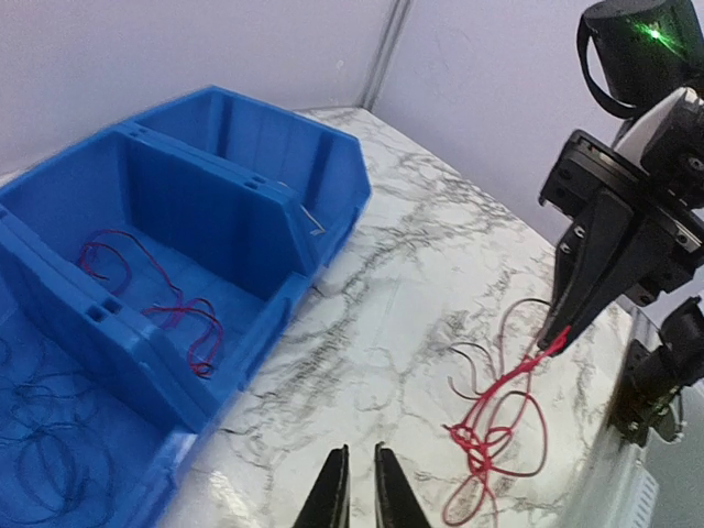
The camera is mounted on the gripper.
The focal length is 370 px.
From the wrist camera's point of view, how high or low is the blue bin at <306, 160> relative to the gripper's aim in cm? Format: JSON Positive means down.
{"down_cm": -3.3}
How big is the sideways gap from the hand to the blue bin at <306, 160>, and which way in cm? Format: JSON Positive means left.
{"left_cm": 6.2}
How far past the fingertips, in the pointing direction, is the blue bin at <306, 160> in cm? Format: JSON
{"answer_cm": 36.0}
